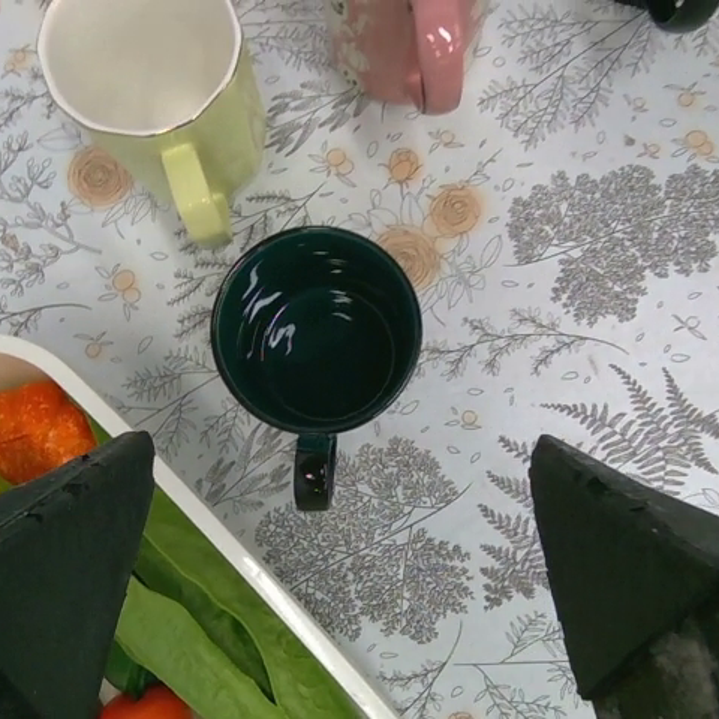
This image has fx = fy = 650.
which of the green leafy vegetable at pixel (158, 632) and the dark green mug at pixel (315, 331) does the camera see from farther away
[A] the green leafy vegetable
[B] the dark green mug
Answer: [B]
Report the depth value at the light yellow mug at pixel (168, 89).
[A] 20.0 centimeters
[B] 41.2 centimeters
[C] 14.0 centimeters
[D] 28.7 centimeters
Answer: [D]
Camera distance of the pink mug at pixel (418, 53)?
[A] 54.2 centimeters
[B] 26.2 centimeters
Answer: [B]
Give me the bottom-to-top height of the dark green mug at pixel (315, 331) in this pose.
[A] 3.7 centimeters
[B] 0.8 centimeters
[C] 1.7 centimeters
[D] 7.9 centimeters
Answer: [D]
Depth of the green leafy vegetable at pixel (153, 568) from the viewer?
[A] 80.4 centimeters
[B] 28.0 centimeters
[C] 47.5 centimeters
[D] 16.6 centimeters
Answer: [B]
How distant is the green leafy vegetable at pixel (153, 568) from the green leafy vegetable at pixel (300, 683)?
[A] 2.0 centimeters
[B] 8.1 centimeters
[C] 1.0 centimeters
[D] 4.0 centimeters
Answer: [B]
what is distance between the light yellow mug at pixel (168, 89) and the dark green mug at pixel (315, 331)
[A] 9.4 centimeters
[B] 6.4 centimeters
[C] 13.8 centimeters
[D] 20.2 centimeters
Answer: [C]
